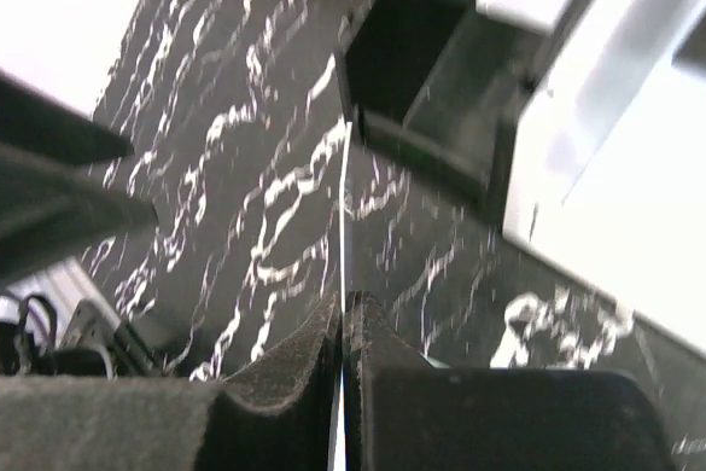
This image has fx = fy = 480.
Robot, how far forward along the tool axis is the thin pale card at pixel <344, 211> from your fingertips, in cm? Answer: 15.0 cm
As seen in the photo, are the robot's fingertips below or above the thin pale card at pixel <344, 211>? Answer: below
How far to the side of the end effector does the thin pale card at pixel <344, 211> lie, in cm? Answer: left 0.9 cm
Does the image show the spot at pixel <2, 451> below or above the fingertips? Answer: below
